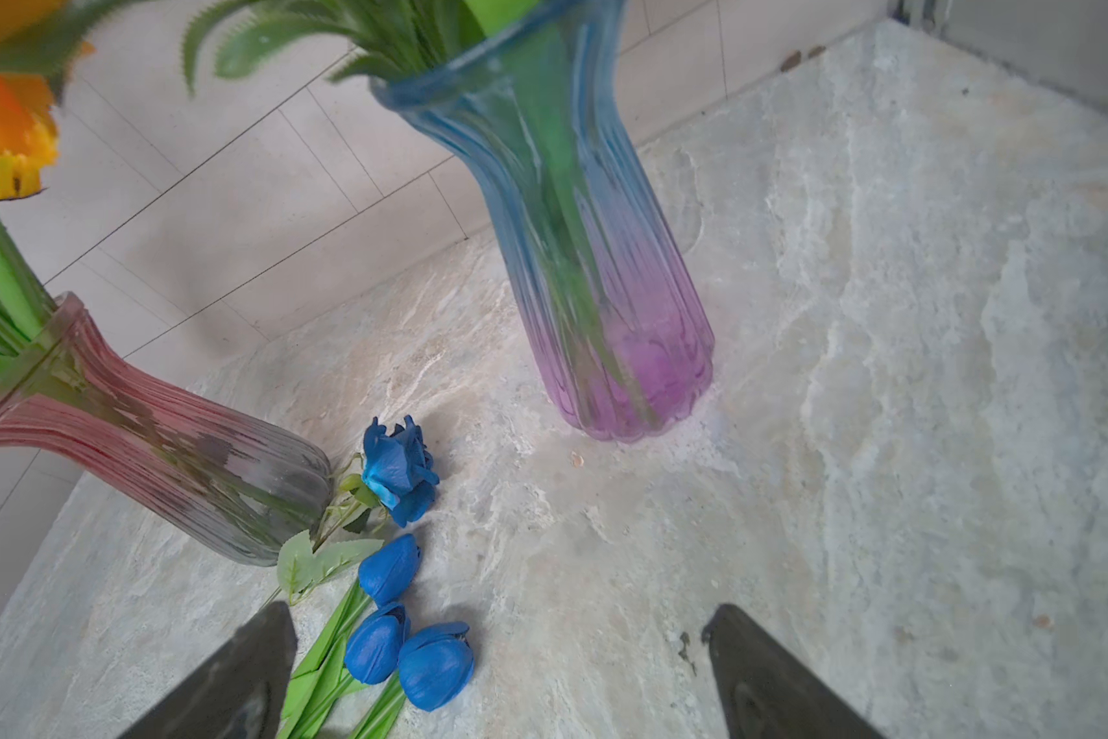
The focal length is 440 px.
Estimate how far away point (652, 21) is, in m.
0.41
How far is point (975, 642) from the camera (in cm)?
17.3
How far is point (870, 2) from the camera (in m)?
0.40
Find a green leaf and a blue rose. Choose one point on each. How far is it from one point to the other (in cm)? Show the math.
Green leaf: at (40, 50), depth ≈ 11.7 cm
Blue rose: at (399, 475), depth ≈ 30.1 cm
Difference in the image plane ≈ 15.8 cm
Depth difference = 30.1 - 11.7 = 18.4 cm
Straight-line distance = sqrt(difference in the image plane^2 + depth difference^2) = sqrt(15.8^2 + 18.4^2) = 24.3 cm
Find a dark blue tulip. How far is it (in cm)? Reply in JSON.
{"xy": [386, 572], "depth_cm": 28.9}
